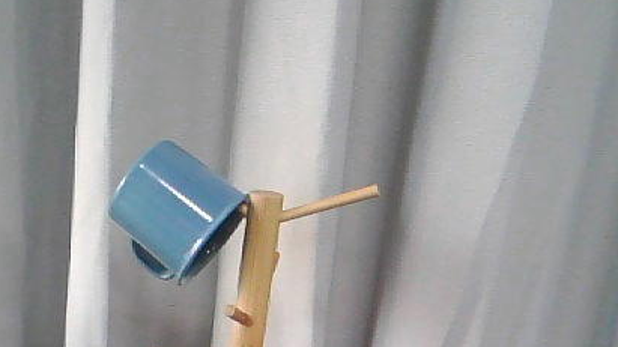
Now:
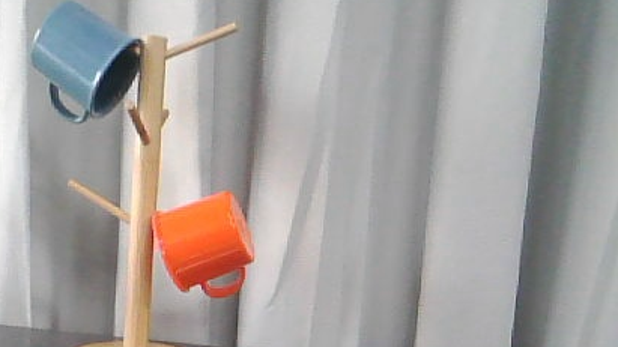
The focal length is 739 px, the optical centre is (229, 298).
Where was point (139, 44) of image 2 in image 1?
[246, 203]
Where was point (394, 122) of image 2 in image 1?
[573, 268]
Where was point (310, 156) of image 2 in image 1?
[457, 312]
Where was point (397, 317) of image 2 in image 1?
out of view
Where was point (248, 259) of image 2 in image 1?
out of view
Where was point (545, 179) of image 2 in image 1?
out of view
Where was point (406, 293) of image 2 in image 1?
out of view
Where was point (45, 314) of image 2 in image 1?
out of view
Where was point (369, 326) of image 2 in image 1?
out of view
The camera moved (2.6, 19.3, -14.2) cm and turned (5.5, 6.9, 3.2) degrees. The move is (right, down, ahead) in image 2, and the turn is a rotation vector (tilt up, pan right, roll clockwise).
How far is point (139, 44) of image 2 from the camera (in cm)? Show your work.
Match in image 1: (246, 203)
Lens distortion: small
Corrected for the turn = (246, 203) rotated by (-5.5, -6.9, -3.2) degrees = (154, 276)
Parallax in y = 276 - 44 = 232 px
Pixels from centre = 276 - 298 = -22 px
Depth = (focal length · move down - pixels from centre · move ahead) / parallax = (739 · 19.3 - (-22) · (-14.2)) / 232 = (14262.7 - 312.4) / 232 = 13950.3 / 232 = 60.1 cm
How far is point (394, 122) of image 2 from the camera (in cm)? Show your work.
Match in image 1: (573, 268)
Lens distortion: small
Corrected for the turn = (573, 268) rotated by (-5.5, -6.9, -3.2) degrees = (470, 323)
Parallax in y = 323 - 122 = 201 px
Pixels from centre = 323 - 298 = 25 px
Depth = (focal length · move down - pixels from centre · move ahead) / parallax = (739 · 19.3 - 25 · (-14.2)) / 201 = (14262.7 - (-355)) / 201 = 14617.7 / 201 = 72.7 cm
